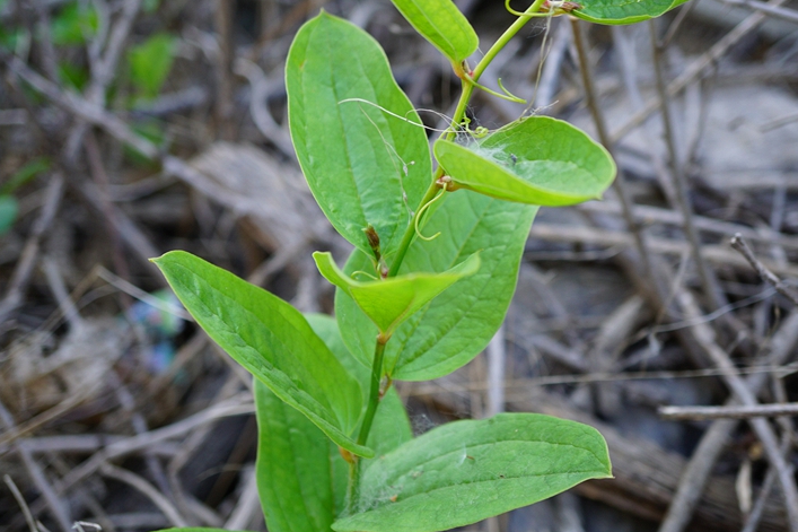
To grasp the plant stem at pixel (366,420), the gripper must open about 0.3 centimetres.
At its longest, the green leaf at pixel (474,472) measures roughly 7.0 centimetres.
The actual distance between the plant stem at pixel (366,420) and the green leaf at pixel (474,472) is close to 3.2 centimetres.
The camera depth at the green leaf at pixel (474,472) is 20.7 centimetres.
